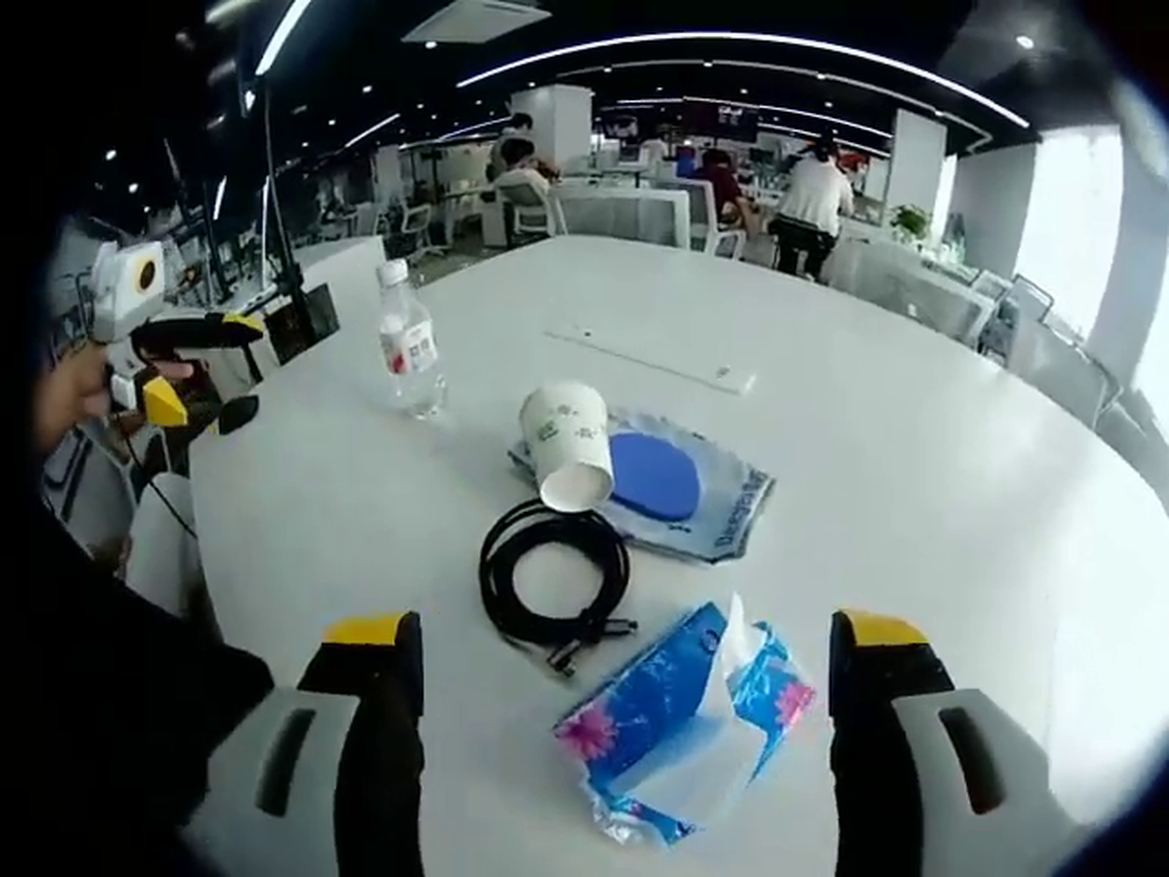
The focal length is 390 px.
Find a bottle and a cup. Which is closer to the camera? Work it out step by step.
Bottle: at (408, 327), depth ≈ 33.8 cm
Cup: at (561, 415), depth ≈ 28.9 cm
Compare the depths: 28.9 < 33.8
Closer: cup
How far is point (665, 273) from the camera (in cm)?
79.8
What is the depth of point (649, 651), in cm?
22.0
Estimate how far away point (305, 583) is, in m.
0.25
